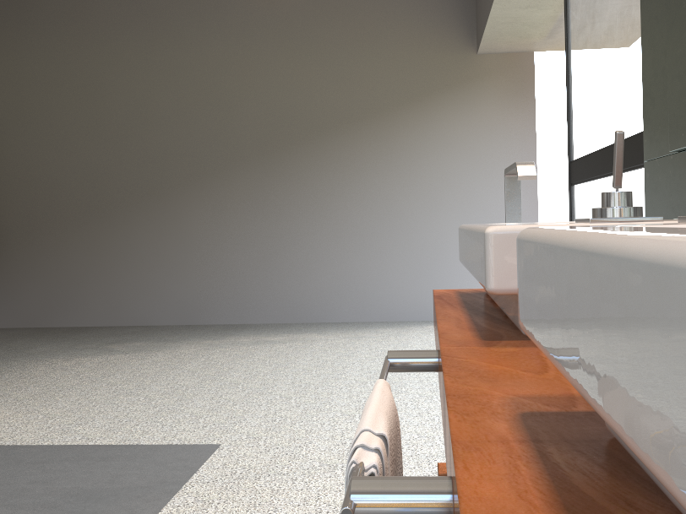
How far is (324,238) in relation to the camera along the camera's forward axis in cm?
664

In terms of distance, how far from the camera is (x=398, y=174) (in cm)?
655

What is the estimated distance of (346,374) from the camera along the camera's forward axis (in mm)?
4346

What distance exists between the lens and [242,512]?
2.30 m

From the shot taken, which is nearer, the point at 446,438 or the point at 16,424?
the point at 446,438

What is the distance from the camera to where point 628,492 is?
420 mm

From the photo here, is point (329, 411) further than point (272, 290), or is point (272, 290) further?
point (272, 290)

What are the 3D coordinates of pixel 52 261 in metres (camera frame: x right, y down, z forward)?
(-2.65, 0.04, 6.93)

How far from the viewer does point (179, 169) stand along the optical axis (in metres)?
6.76

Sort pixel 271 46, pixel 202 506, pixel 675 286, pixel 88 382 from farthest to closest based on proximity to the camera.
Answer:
pixel 271 46 → pixel 88 382 → pixel 202 506 → pixel 675 286

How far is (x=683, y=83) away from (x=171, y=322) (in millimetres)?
6002

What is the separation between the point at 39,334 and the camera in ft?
21.3

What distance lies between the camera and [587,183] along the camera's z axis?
4.19 m

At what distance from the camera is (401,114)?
652 cm

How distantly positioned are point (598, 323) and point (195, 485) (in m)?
2.43

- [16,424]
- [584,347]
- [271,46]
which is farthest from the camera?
[271,46]

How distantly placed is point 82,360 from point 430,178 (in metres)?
3.20

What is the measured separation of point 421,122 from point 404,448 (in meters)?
4.12

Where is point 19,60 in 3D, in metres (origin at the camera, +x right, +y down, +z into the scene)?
(-2.95, -1.80, 6.87)

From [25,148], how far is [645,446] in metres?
7.36

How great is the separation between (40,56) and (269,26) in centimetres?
212

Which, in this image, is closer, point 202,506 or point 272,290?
point 202,506

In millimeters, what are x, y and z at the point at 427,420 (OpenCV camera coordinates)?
(366, 712, 3274)
